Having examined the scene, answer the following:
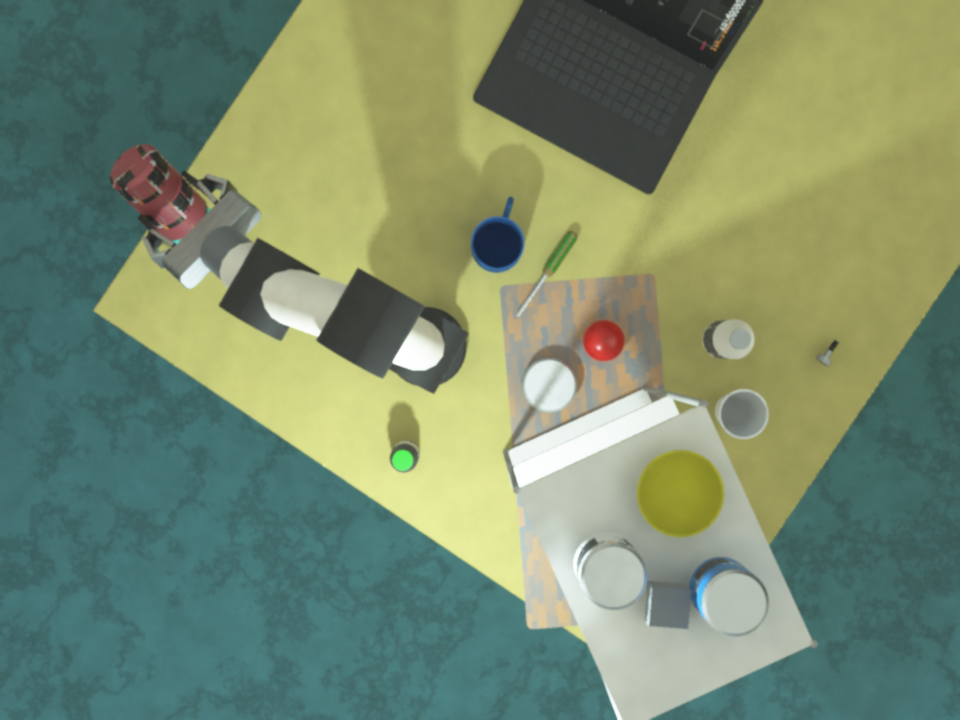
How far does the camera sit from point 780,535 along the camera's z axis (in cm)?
330.5

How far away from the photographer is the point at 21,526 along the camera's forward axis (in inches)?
129.84

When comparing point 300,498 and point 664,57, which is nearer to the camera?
point 664,57

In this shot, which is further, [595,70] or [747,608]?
[595,70]

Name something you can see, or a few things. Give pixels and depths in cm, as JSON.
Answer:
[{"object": "bottle", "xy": [405, 456], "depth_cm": 233.4}, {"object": "can", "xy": [729, 596], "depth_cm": 171.8}]

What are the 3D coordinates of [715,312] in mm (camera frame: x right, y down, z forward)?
(371, -75, 2468)

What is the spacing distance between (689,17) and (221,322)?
86.1cm

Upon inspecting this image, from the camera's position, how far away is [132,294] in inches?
97.00

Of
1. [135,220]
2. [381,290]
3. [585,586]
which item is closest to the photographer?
[585,586]

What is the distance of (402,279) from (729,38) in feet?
2.040

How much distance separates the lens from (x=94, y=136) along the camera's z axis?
3289 mm

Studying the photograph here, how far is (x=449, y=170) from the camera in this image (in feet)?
8.084

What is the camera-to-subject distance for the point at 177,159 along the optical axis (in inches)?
129.55

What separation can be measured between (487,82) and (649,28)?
26.4 cm

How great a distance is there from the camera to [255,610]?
330.2 centimetres

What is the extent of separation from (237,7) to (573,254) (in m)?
1.197

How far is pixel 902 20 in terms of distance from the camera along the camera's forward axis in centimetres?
246.4

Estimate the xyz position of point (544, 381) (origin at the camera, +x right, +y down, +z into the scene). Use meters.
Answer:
(0.100, 0.033, 2.433)
